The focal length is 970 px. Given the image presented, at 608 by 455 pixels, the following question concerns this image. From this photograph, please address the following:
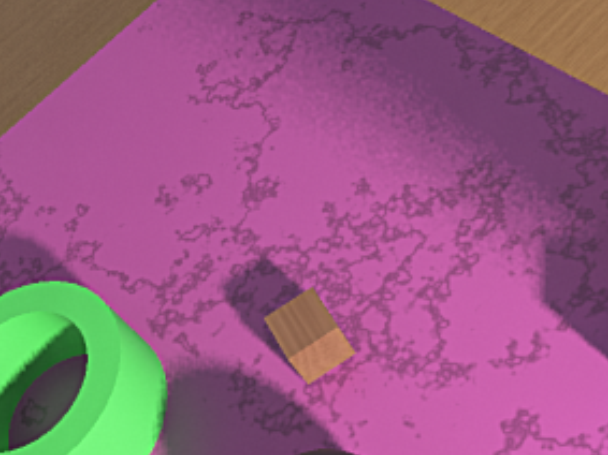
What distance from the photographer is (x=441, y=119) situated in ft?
1.768

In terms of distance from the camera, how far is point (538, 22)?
1626 mm

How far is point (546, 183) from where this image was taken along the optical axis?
1.609 feet

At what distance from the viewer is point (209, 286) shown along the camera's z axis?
0.529 meters
